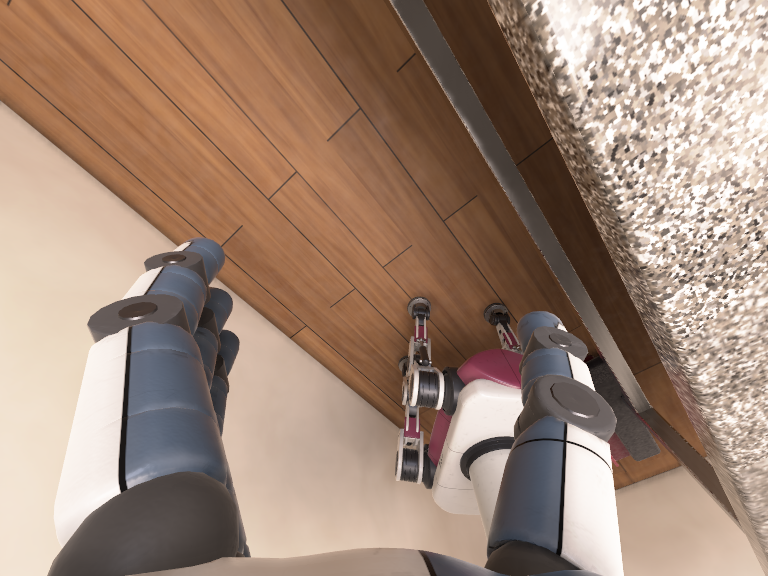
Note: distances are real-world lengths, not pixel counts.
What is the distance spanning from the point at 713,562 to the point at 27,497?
2.605m

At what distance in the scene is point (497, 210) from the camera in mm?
1010

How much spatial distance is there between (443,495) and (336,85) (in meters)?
1.233

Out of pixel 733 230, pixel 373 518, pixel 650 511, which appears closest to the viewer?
pixel 733 230

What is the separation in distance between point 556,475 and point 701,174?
35.3 centimetres

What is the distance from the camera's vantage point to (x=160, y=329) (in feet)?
0.204

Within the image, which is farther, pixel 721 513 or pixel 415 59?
pixel 721 513

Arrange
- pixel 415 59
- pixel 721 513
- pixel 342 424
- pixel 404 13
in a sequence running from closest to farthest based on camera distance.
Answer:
pixel 404 13, pixel 415 59, pixel 342 424, pixel 721 513

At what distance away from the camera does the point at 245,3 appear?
75.5 centimetres

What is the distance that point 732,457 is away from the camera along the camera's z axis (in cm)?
46.1

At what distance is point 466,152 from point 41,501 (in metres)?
1.242

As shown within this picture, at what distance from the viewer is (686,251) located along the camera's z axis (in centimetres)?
29.7

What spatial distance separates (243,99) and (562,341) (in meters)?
1.058

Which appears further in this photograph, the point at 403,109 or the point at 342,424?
the point at 342,424

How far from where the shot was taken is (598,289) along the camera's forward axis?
1.160 metres

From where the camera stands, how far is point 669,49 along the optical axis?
0.221 meters

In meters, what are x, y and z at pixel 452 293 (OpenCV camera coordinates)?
(0.277, 0.022, 1.161)

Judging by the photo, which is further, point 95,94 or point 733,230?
point 95,94

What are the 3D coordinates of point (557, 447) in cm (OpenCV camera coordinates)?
(4.2, 3.8, 6.9)

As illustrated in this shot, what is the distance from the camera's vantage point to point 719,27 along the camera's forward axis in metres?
0.215

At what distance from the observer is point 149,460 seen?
1.50 inches

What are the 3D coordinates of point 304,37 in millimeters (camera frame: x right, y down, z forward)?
(-218, -686, 788)

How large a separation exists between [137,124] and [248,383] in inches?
34.35
